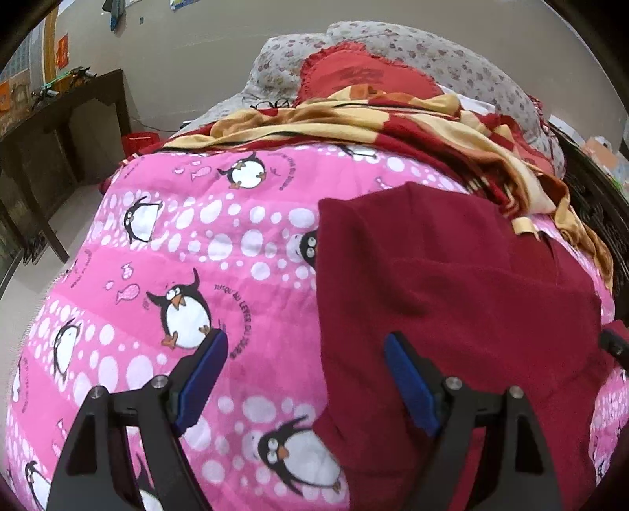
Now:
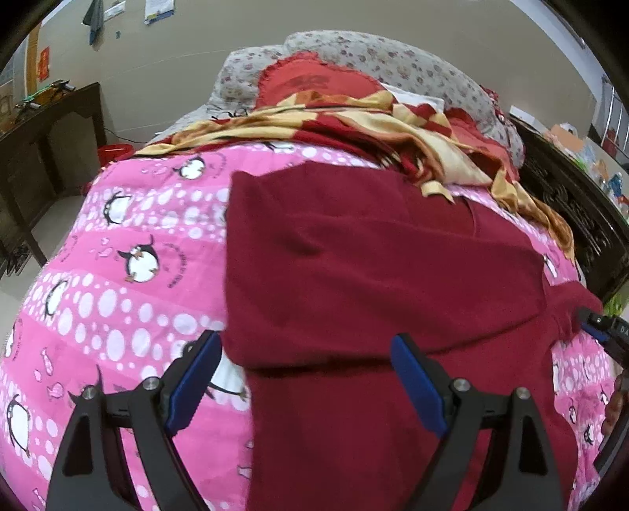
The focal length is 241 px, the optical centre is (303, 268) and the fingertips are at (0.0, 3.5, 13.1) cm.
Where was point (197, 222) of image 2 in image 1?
[261, 254]
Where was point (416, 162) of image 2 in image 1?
[504, 190]
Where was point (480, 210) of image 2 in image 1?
[558, 250]
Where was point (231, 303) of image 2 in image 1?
[331, 382]
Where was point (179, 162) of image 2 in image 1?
[226, 161]
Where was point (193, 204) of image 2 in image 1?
[253, 226]
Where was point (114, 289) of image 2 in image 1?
[147, 356]
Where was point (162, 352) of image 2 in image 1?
[230, 447]
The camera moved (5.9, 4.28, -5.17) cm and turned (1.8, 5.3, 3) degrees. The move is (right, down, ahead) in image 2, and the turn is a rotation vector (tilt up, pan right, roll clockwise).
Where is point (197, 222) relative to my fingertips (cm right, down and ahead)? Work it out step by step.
Match in image 1: (261, 254)
Lens distortion: too large to triangulate
Depth ≈ 21.9 cm
Right of the camera ≈ -10.5 cm
Down from the camera ≈ -4.6 cm
From the fingertips = (right, down, depth) − fingertips = (-10.5, -4.6, 21.9) − (0.0, 3.5, 13.1) = (-10.5, -8.1, 8.8) cm
Would the fingertips close on that exact spot? no
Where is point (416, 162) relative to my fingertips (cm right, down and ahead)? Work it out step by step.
Match in image 1: (504, 190)
Lens distortion: too large to triangulate
Depth ≈ 26.5 cm
Right of the camera ≈ 14.6 cm
Down from the camera ≈ -13.7 cm
From the fingertips = (right, down, depth) − fingertips = (14.6, -13.7, 26.5) − (0.0, 3.5, 13.1) = (14.6, -17.2, 13.4) cm
Would the fingertips close on that exact spot? no
